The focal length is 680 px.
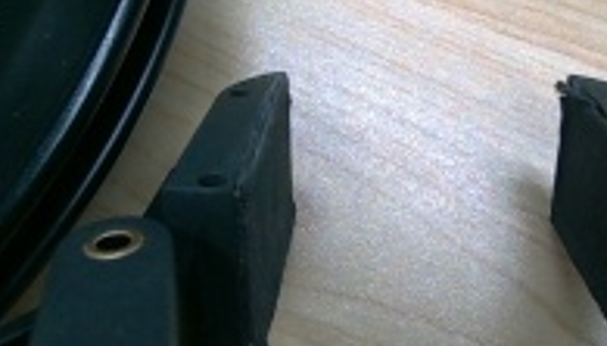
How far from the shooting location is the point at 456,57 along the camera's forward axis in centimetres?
12.1

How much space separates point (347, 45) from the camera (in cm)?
12.3

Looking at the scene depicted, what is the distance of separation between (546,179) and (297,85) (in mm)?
46

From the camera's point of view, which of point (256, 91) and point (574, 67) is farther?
point (574, 67)

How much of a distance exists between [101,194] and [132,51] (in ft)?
0.102

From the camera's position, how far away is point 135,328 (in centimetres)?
5.7

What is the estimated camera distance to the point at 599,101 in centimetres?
8.2

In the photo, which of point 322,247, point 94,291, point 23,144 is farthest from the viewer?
point 322,247

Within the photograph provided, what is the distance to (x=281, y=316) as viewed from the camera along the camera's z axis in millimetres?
105

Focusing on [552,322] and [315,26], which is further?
[315,26]

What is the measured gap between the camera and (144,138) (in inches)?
4.68

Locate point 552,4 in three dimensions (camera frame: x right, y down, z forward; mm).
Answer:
(48, -32, 123)

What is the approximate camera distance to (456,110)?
0.116 m

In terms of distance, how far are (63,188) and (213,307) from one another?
0.027 meters

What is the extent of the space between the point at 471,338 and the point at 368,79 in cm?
4.7

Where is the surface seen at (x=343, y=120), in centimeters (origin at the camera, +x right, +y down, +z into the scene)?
(0.7, -0.9, 11.7)

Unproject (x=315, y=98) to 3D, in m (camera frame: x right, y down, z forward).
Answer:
(0.002, -0.013, 0.120)

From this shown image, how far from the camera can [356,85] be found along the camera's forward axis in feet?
0.393

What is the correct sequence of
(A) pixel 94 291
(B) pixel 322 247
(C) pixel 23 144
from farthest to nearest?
1. (B) pixel 322 247
2. (C) pixel 23 144
3. (A) pixel 94 291

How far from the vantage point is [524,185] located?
0.110 meters

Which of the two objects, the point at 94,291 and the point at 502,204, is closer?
the point at 94,291

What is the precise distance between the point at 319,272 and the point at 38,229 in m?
0.041

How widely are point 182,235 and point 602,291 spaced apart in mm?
50
